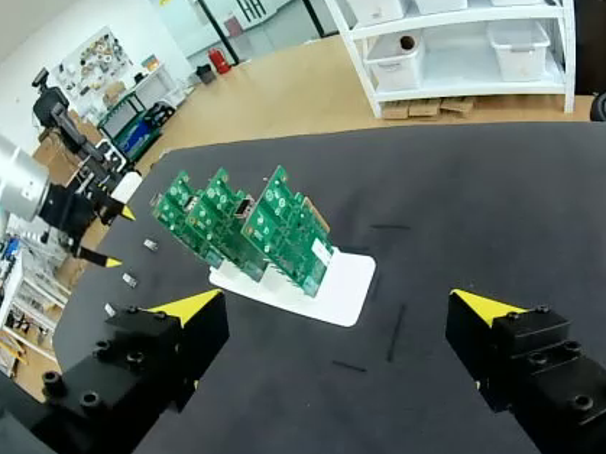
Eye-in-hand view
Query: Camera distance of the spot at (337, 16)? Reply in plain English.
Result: The depth is 1.25 metres.
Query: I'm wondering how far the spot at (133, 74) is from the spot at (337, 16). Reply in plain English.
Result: About 3.68 metres, straight-line.
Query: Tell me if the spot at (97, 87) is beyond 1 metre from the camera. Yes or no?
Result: yes
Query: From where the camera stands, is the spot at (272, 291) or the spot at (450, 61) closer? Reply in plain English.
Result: The closer one is the spot at (272, 291).
